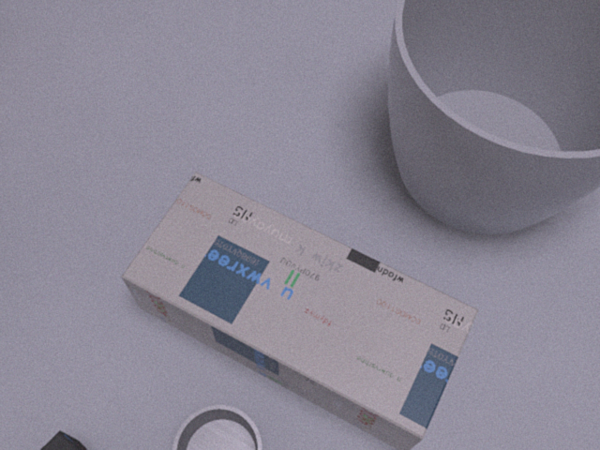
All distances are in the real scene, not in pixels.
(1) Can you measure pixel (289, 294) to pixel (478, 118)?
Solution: 15.6 centimeters.
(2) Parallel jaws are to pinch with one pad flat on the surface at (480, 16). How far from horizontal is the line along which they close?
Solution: 9 deg.
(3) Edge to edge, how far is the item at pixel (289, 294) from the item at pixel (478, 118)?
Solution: 4.2 centimeters.
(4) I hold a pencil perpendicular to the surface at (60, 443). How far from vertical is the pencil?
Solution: 1 deg.
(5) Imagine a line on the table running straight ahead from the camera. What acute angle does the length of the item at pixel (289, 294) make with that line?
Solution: 64 deg.
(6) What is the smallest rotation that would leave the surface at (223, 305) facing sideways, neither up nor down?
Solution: 90 deg.
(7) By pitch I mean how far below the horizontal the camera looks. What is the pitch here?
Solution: 64 deg.
